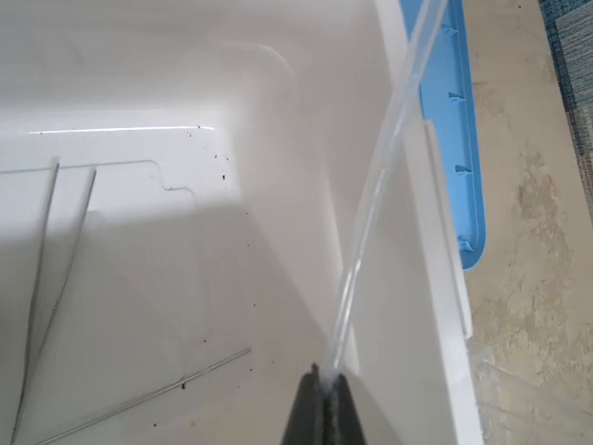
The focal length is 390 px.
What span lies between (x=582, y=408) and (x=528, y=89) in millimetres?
366

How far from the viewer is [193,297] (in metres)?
0.28

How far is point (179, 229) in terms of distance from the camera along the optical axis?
27.4 centimetres

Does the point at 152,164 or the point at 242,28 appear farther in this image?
the point at 152,164

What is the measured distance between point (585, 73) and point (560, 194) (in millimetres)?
195

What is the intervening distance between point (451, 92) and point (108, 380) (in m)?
0.38

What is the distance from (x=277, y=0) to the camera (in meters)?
0.15

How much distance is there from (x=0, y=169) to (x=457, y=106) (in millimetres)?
390

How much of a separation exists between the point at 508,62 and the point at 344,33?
1.325 feet

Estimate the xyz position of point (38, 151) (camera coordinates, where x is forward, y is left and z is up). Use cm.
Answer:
(23.9, 15.0, 4.0)

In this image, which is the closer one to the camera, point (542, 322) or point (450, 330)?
point (450, 330)

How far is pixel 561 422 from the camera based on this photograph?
43.8cm

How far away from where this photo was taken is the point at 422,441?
0.14m

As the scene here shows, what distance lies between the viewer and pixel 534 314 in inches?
17.11

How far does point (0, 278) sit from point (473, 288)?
38.2 cm

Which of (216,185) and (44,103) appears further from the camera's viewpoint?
(216,185)

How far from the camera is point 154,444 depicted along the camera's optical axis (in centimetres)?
26.4

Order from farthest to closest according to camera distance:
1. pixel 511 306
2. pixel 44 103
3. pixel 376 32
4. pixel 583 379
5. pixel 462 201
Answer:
pixel 583 379, pixel 511 306, pixel 462 201, pixel 44 103, pixel 376 32

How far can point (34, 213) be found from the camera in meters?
0.24

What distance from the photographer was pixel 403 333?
151 mm

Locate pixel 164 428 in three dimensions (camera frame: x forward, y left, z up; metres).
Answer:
(0.266, 0.081, -0.118)

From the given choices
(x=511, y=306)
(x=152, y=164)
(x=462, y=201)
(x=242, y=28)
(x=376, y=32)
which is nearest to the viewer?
(x=376, y=32)

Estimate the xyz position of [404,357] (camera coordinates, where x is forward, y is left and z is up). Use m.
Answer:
(0.150, -0.041, -0.047)
